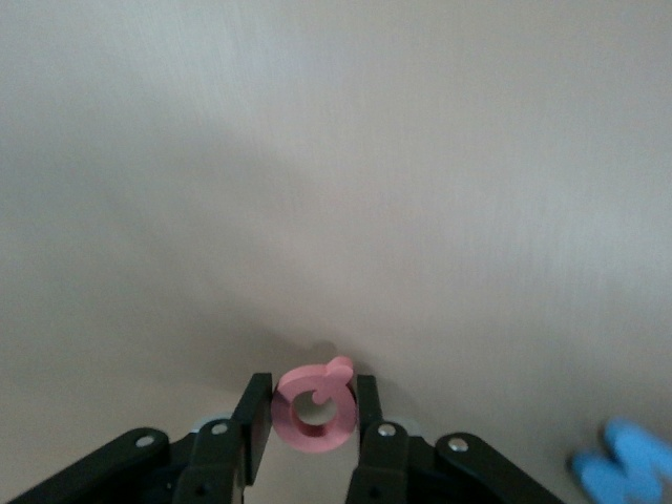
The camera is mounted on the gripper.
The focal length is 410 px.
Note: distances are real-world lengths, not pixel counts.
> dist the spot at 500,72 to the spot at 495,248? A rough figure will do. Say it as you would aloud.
three inches
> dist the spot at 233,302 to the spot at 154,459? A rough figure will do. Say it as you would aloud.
three inches
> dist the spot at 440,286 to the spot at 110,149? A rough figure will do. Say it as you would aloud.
six inches
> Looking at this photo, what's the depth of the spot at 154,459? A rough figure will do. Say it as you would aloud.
four inches
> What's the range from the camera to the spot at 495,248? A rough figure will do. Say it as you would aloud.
six inches
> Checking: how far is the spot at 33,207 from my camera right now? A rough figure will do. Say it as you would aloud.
seven inches
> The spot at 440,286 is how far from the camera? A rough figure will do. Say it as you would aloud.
seven inches
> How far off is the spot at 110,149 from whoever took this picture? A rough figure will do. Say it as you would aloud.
six inches
